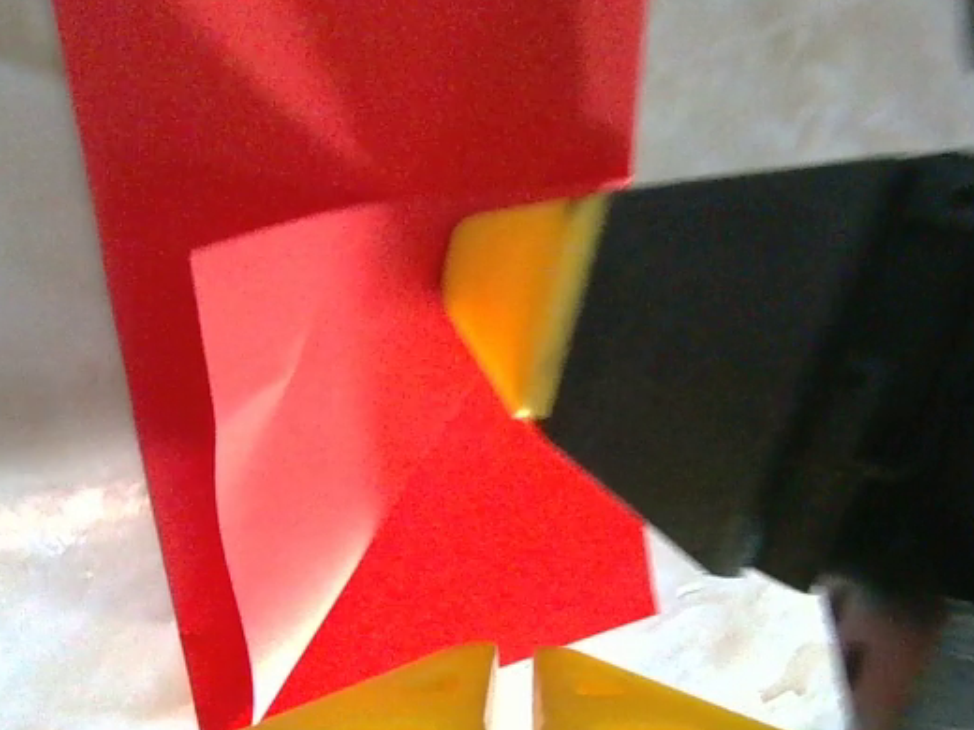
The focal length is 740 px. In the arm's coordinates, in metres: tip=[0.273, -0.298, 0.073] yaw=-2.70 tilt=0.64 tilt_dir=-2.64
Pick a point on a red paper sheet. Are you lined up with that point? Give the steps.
Red paper sheet: at (253, 92)
Going straight down, the gripper lands at: (330, 494)
Error right in the picture: about -0.006 m
Error up in the picture: about 0.069 m
Picture right, in the arm's axes = (cos(yaw), sin(yaw)) = (cos(-2.70), sin(-2.70)) = (-0.904, -0.427)
Picture up, in the arm's axes = (-sin(yaw), cos(yaw)) = (0.427, -0.904)
Move = error right * picture right + error up * picture up = -0.006 * (-0.904, -0.427) + 0.069 * (0.427, -0.904) = (0.035, -0.060) m
Goal = tip + move = (0.273, -0.298) + (0.035, -0.060) = (0.308, -0.358) m
Length of the move = sqrt(0.035^2 + (-0.060)^2) = 0.069 m
Lined up (within 0.02 m)? 0.069 >= 0.02, so no
